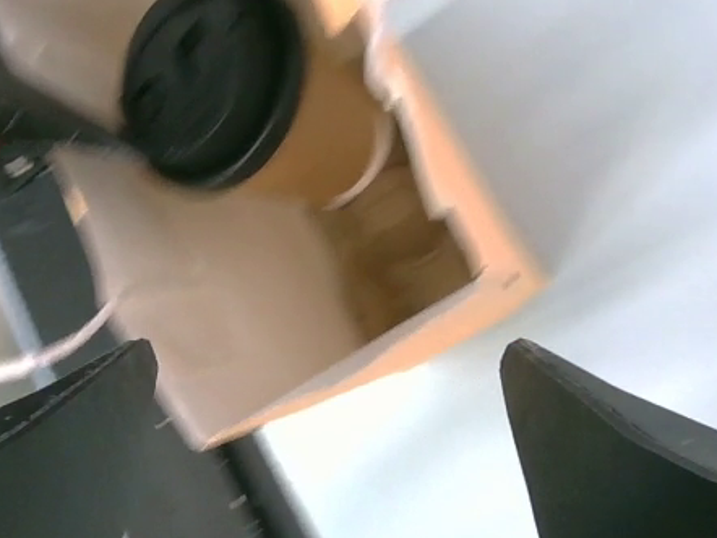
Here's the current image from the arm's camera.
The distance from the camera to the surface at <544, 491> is 124 mm.
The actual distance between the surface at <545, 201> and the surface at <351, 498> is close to 256 mm.
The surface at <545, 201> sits 438 mm from the camera.
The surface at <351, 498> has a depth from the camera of 469 mm.
